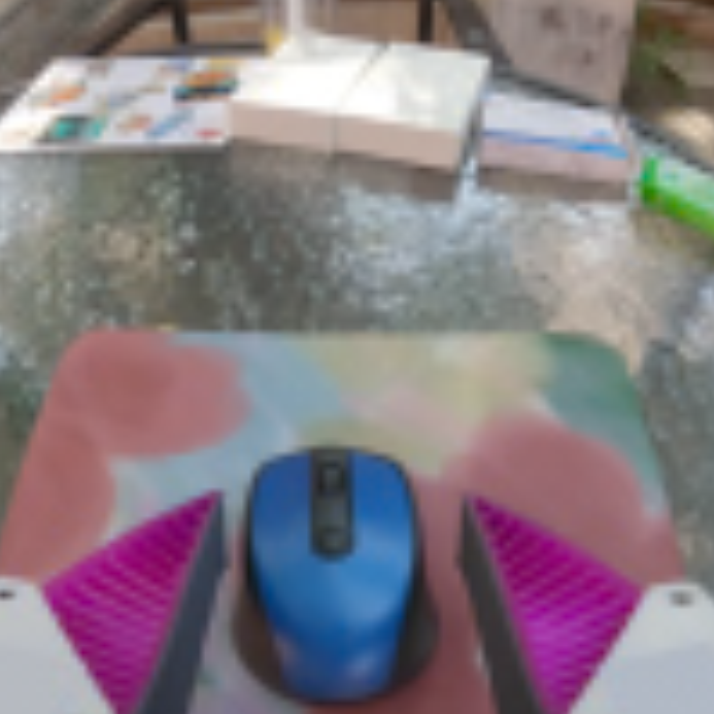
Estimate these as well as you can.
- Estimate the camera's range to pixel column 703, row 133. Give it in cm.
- 185.2 cm
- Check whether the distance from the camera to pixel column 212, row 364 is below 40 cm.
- yes
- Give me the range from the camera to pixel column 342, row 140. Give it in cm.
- 37.7 cm
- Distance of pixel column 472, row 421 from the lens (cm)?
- 25.3 cm
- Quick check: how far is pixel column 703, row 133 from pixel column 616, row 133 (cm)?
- 189.7 cm
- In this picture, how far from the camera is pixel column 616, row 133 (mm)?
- 377 mm
